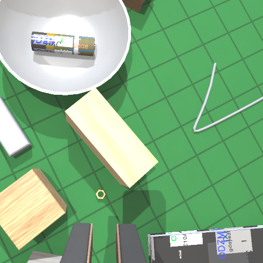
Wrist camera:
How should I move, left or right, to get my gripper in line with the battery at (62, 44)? Should be left.
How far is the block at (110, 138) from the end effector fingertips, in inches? Around 5 inches, I'd say.
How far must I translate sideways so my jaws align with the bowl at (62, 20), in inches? 2 inches left or so.
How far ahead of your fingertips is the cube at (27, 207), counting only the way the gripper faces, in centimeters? Looks like 9 centimeters.
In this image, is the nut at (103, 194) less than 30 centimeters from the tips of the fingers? Yes.
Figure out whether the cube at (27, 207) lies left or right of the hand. Left.
